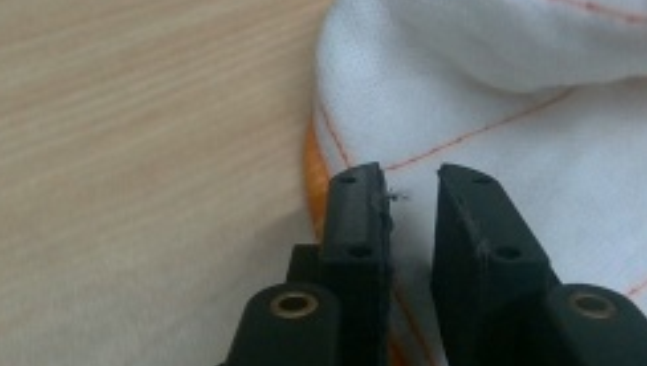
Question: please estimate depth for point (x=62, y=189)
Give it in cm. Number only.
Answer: 12.5

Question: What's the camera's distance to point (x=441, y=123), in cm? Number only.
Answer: 11.7

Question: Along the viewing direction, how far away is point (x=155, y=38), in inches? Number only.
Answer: 5.7

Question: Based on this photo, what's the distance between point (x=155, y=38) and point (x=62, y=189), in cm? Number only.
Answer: 4.5

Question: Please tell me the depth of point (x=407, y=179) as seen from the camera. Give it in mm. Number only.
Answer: 108

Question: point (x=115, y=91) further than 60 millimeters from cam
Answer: Yes.

